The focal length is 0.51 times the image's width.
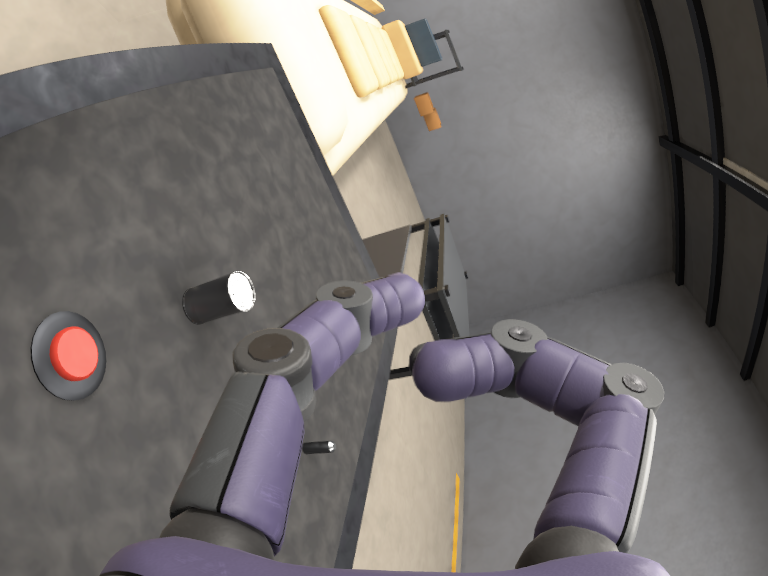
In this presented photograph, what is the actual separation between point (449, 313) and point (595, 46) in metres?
6.246

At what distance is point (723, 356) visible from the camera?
484.2 cm

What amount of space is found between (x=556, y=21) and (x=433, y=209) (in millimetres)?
4140

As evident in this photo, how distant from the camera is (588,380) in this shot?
8.5cm

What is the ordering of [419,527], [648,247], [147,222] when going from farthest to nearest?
[648,247], [419,527], [147,222]

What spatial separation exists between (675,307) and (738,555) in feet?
16.033

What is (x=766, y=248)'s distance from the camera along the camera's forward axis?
130.15 inches

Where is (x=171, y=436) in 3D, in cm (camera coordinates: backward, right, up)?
(-40.7, -25.9, -18.1)

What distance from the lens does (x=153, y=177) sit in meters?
0.474

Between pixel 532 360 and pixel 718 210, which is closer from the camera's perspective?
pixel 532 360

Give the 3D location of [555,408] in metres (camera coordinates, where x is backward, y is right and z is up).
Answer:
(-0.090, 0.044, -0.031)

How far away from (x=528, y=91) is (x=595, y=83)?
49.18 inches

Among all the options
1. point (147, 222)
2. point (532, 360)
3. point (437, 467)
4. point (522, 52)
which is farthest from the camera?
point (522, 52)

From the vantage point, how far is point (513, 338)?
3.93 inches

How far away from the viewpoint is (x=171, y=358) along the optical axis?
444 mm

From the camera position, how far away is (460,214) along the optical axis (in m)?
7.209

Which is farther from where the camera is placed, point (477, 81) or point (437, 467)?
point (477, 81)

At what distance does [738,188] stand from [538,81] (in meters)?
3.640

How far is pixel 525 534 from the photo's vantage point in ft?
14.025

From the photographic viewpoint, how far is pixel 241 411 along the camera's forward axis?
71mm

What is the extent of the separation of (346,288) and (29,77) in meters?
0.504

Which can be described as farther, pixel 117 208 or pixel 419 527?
pixel 419 527

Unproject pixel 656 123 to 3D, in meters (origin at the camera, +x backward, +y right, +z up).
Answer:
(-5.549, 4.982, 3.008)
